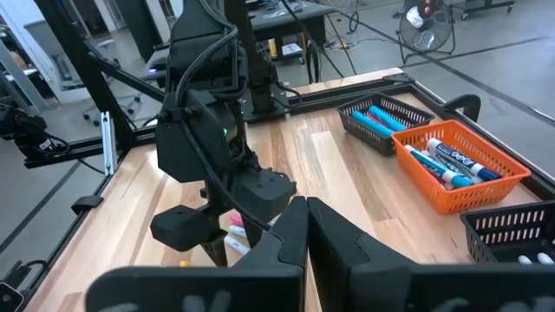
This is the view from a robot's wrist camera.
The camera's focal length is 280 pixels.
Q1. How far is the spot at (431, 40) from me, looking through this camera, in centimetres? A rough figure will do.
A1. 313 cm from the camera.

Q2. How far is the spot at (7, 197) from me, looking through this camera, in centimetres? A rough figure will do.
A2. 220 cm from the camera.

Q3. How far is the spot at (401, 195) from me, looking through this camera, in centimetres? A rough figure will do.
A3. 43 cm from the camera.

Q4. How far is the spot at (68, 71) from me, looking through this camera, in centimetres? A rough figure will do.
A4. 292 cm from the camera.

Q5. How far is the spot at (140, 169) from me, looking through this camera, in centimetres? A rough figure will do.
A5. 63 cm from the camera.

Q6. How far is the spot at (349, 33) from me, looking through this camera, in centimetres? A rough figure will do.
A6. 420 cm from the camera.

